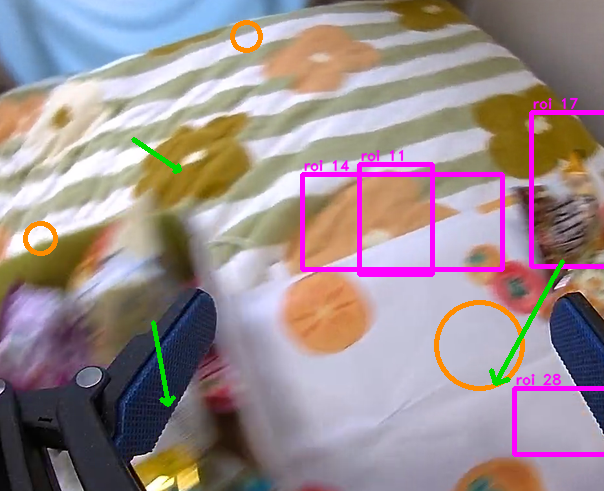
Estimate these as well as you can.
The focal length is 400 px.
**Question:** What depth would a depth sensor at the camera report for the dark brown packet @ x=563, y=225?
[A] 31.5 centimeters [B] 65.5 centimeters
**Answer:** A

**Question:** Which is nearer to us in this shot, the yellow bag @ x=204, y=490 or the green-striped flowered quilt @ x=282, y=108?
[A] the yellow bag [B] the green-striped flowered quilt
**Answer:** A

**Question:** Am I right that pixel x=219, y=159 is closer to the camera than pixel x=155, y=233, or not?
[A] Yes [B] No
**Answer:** B

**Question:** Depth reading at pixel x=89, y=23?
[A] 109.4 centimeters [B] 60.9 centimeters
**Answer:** A

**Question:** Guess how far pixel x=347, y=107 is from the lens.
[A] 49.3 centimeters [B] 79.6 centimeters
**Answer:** B

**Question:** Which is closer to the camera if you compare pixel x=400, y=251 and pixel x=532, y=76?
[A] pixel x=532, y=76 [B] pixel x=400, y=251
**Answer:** B

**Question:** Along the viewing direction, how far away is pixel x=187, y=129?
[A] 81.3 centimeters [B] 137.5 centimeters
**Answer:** A

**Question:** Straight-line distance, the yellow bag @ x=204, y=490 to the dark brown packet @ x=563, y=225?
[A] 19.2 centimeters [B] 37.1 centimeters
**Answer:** B

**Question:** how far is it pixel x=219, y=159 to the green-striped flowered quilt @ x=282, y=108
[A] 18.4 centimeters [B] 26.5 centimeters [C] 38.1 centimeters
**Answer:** A

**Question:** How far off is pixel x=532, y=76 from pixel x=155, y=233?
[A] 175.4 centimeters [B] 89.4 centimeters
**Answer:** B

